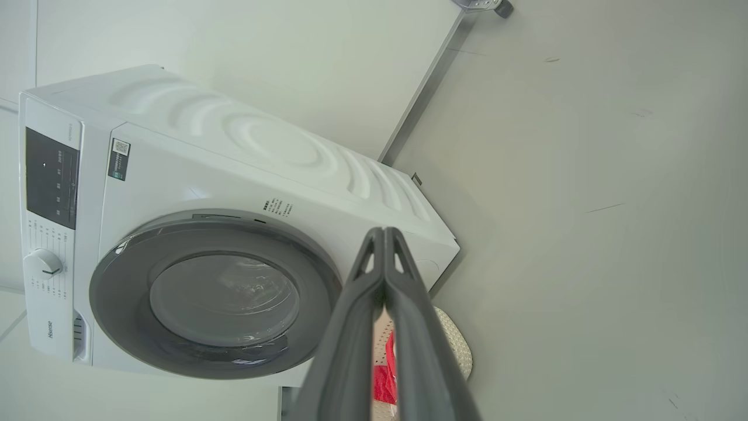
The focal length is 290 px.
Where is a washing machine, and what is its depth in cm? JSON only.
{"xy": [201, 211], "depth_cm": 49.2}
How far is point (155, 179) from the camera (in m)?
0.455
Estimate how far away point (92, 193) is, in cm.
44.8
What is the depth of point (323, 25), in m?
0.890
